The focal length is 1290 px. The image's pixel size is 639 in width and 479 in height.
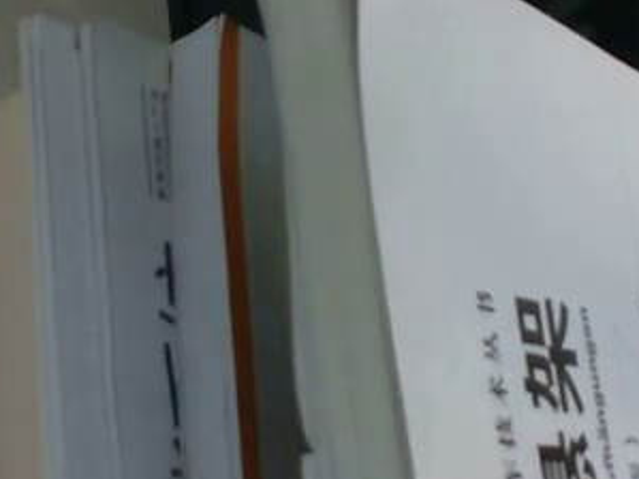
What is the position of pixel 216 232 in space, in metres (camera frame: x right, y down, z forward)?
(-0.021, -0.002, 0.265)

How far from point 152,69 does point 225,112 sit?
2.3 centimetres

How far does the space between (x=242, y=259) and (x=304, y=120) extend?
39mm

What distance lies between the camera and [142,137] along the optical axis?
10.83 inches

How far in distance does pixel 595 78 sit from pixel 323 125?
0.100m

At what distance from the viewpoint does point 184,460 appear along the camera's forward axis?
0.260 metres

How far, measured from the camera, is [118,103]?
273mm

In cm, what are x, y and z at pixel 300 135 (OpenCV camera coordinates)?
(-0.4, -1.9, 23.7)

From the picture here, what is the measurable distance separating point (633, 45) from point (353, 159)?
0.547 feet

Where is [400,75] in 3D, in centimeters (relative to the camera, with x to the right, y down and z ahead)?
(1.5, -3.0, 24.0)

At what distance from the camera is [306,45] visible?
23.9 centimetres

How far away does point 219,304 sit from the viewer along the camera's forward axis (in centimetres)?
26.2

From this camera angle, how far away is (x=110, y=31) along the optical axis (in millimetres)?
276

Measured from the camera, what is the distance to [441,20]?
10.07 inches

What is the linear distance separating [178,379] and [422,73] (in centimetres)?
7.9

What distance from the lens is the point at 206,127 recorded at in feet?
0.890

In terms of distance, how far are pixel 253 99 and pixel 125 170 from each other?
0.031m

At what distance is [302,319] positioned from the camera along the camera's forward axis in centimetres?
23.2
